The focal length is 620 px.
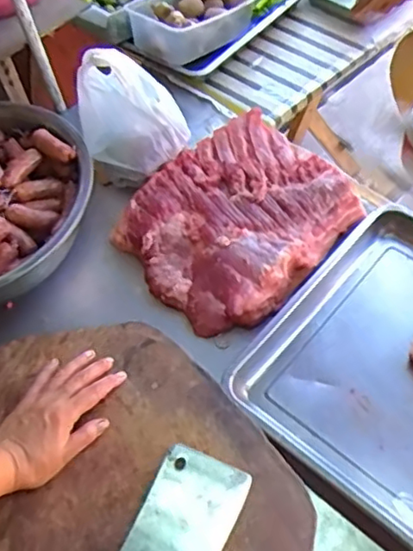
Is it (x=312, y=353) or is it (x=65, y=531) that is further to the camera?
(x=312, y=353)

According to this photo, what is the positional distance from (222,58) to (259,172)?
1.166 ft

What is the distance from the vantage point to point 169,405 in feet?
2.33

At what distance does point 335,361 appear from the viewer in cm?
80.5

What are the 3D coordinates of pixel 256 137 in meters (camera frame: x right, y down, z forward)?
(0.081, -0.225, 0.986)

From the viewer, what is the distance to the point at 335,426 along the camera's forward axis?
2.475 ft

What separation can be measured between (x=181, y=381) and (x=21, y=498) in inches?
7.99

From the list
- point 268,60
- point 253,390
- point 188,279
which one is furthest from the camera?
point 268,60

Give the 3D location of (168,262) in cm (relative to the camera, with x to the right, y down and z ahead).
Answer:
(-5.5, -2.0, 90.1)

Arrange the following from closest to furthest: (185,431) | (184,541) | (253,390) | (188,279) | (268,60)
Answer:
1. (184,541)
2. (185,431)
3. (253,390)
4. (188,279)
5. (268,60)

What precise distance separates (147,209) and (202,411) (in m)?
0.34

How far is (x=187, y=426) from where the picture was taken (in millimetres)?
694

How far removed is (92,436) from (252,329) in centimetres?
26.0

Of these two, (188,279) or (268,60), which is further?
(268,60)

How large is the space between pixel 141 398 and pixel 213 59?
72.2 centimetres

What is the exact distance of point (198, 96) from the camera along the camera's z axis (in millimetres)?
1168

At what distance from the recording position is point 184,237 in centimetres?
90.6

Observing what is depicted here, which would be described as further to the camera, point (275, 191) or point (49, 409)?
point (275, 191)

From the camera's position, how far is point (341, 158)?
180.9 centimetres

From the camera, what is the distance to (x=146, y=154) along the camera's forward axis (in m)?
0.95

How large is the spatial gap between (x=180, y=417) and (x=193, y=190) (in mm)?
371

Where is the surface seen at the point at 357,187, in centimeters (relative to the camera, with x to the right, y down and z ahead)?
(23.0, -13.4, 91.9)

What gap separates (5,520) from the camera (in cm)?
66.0
